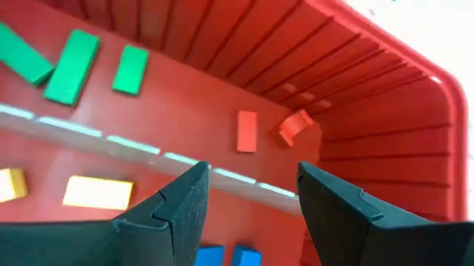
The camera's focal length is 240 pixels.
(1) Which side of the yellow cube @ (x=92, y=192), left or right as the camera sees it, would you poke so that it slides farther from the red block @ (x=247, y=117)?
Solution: right
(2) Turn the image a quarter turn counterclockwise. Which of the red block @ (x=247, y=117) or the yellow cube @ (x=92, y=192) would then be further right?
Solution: the yellow cube
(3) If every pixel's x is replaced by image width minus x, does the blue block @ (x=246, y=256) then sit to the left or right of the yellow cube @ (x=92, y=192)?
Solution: left
